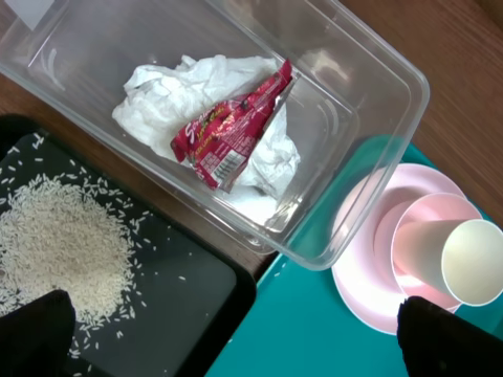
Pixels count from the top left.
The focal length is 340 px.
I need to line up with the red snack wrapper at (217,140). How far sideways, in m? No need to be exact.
left by 0.02
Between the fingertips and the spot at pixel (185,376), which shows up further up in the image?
the fingertips
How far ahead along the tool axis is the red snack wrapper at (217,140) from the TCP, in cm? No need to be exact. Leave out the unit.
22
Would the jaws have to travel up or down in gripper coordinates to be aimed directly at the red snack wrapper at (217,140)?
down
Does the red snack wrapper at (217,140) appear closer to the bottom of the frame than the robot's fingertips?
no
